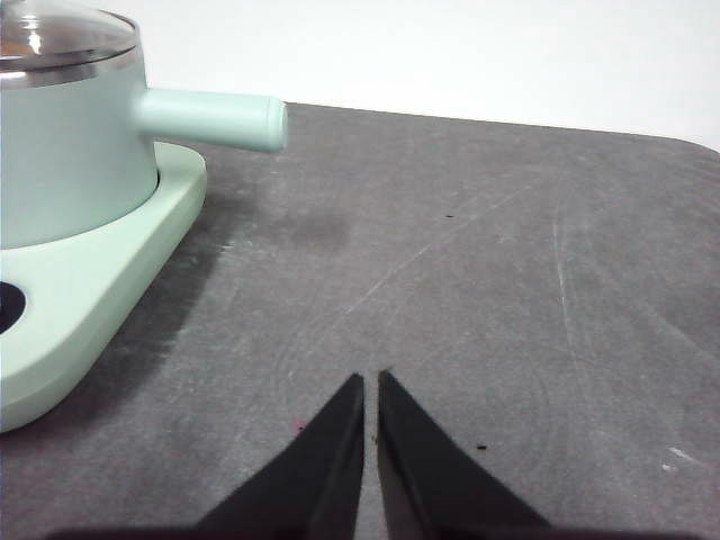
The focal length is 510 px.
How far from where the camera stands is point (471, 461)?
0.082 m

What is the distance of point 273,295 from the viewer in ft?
1.117

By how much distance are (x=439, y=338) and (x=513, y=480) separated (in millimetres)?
100

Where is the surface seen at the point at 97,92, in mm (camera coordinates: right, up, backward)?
(-137, 89, -257)

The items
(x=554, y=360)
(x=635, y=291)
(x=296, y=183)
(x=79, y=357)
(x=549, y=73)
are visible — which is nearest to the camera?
(x=79, y=357)

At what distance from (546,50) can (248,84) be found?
15.59 inches

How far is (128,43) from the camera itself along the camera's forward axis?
10.88 inches

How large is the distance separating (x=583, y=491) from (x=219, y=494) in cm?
16.5

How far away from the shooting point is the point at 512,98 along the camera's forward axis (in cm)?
68.8

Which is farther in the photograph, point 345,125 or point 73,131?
point 345,125

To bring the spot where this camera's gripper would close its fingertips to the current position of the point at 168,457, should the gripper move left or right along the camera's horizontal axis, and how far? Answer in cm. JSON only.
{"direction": "left", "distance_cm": 9.3}

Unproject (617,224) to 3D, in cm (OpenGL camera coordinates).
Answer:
(23.0, 4.1, -47.3)

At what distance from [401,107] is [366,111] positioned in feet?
0.161

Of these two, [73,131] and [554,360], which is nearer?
[73,131]

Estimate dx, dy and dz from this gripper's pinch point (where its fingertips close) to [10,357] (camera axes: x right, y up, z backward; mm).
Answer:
(-143, -6, -79)

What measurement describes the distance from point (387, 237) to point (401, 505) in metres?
0.336

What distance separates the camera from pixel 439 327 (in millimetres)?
327

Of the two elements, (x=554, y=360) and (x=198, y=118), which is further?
(x=554, y=360)

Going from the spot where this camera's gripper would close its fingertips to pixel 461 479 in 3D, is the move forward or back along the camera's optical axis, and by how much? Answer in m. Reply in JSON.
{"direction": "back", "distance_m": 0.047}

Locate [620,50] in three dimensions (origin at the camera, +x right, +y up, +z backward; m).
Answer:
(0.319, 0.277, -0.646)

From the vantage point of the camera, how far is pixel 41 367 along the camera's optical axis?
20.7 cm

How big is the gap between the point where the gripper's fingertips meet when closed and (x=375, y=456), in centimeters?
13.5

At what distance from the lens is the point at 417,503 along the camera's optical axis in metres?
0.072

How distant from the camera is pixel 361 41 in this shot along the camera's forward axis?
0.661 m

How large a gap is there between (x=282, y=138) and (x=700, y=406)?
0.282 metres

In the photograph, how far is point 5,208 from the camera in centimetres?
25.1

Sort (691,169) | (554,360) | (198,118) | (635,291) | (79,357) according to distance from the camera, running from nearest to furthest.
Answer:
(79,357) < (198,118) < (554,360) < (635,291) < (691,169)
